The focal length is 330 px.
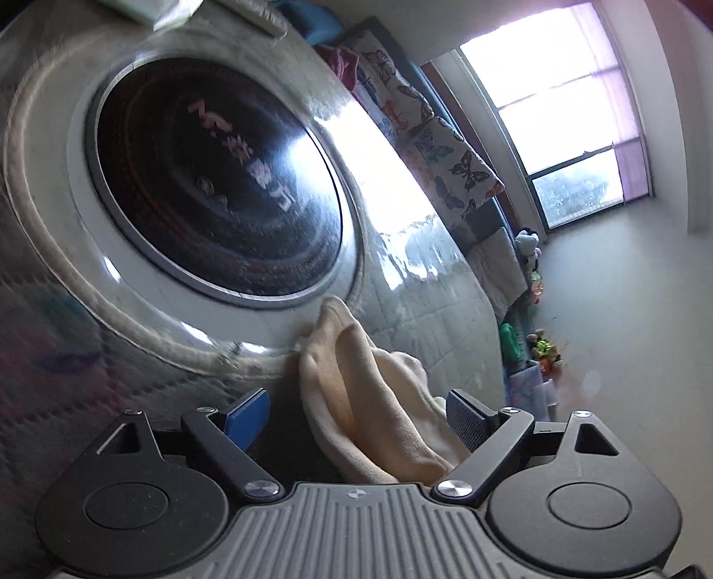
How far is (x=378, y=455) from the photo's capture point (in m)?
0.16

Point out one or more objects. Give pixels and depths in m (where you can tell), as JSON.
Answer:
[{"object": "quilted round table", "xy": [428, 321], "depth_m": 0.367}, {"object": "black glass hob", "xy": [214, 178]}]

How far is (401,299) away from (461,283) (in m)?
0.27

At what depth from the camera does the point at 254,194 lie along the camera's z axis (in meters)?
0.20

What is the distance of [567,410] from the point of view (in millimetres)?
1818

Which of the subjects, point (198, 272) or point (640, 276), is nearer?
point (198, 272)

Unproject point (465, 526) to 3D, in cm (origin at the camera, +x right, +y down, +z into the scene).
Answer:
(1.9, 3.8, 4.8)

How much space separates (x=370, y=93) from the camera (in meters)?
1.32

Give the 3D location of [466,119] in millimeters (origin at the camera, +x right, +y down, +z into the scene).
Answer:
(733, -1321, 1870)

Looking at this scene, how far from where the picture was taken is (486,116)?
2.03 meters

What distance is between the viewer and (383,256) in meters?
0.32

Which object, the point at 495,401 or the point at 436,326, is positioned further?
the point at 495,401

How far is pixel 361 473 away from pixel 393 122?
1.68 m

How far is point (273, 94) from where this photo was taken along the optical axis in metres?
0.26

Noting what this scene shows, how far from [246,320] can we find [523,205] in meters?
2.96

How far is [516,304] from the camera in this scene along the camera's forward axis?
233.6 cm

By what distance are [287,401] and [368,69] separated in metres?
1.62

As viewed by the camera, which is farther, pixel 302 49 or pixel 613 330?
pixel 613 330
